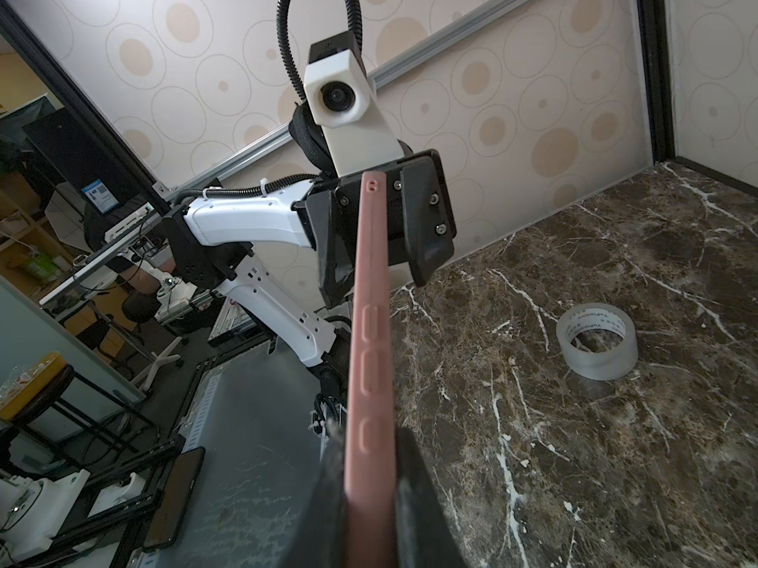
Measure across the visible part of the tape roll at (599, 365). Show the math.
Actual size ≈ 10.4 cm
Edges: (593, 303), (601, 379)
Size in the image = √((601 − 593)² + (379 − 303)²) = 76 px
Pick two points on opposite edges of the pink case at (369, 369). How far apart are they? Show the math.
Actual size ≈ 1.0 cm
Edges: (350, 369), (391, 369)
Size in the image = 391 − 350 = 41 px
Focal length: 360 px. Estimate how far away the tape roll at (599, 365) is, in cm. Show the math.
Distance = focal length × actual size ÷ size in the image = 360 × 10.4 ÷ 76 = 49.3 cm
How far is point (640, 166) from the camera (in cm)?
83.8
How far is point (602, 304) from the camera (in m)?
0.540
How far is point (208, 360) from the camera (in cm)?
106.2
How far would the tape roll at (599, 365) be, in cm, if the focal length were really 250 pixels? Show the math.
Distance = focal length × actual size ÷ size in the image = 250 × 10.4 ÷ 76 = 34.2 cm
